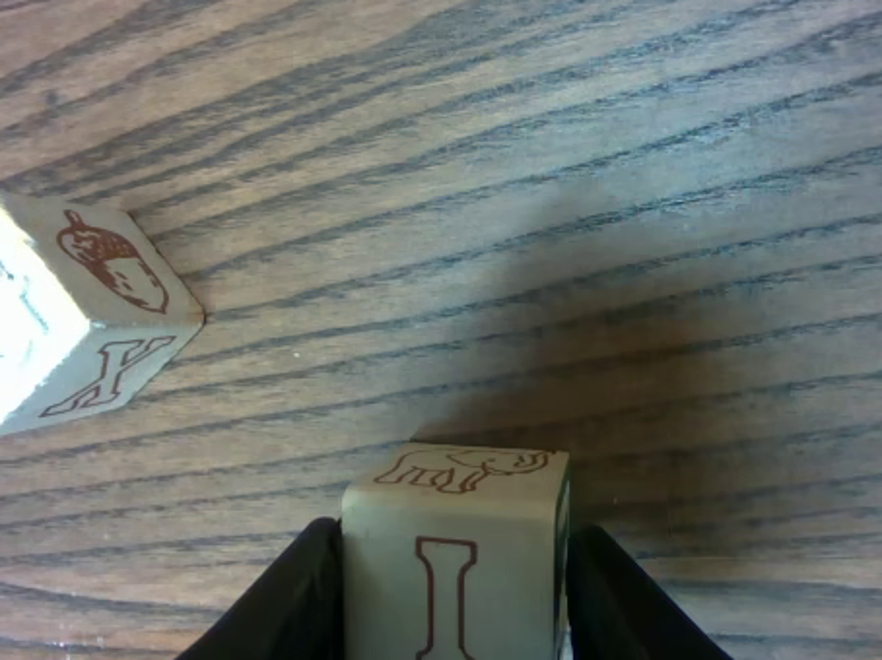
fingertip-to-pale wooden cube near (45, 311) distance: 7.6cm
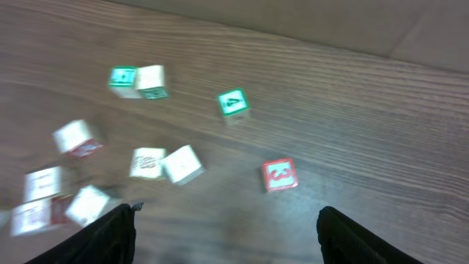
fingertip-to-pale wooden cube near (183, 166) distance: 16.3cm
